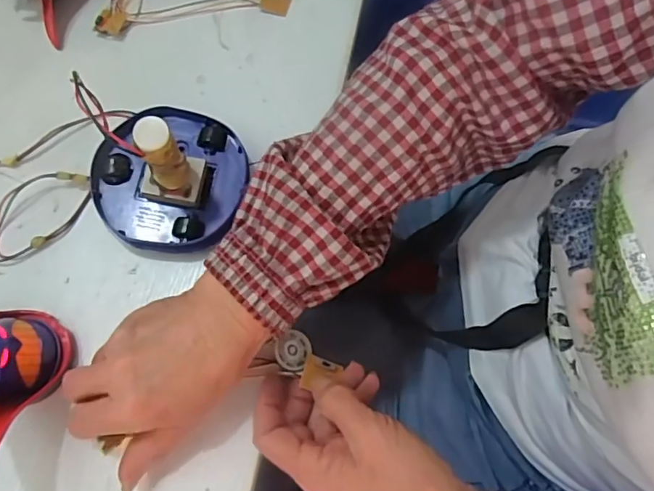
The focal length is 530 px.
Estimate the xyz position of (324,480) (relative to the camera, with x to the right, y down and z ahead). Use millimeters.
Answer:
(-3, 130, 302)

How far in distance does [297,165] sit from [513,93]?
12.4 cm

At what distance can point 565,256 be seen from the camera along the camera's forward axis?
13.54 inches

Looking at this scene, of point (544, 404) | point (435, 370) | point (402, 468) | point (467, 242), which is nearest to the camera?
point (402, 468)

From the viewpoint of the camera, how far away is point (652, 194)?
25.7 centimetres

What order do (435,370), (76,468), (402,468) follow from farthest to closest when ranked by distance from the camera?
(435,370) → (76,468) → (402,468)

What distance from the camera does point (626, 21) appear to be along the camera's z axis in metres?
0.248

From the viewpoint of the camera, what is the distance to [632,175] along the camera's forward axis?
0.874 ft

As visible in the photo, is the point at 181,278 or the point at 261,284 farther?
the point at 181,278

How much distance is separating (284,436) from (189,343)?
82mm

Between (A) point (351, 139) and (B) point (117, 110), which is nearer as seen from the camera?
(A) point (351, 139)

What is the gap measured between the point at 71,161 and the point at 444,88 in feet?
0.936

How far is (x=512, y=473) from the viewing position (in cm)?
47.5

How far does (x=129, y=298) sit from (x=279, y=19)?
263 mm

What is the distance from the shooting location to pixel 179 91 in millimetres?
419

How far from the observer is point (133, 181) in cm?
36.9

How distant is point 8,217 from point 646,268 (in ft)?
1.337

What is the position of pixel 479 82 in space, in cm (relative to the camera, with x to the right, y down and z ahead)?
(8.3, -9.1, 29.7)

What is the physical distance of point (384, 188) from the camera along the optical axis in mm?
307

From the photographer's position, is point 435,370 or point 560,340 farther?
point 435,370

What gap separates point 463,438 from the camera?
480 mm

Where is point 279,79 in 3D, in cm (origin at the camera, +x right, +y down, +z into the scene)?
(-4.0, -13.8, 42.9)

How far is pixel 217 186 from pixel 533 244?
23.7cm
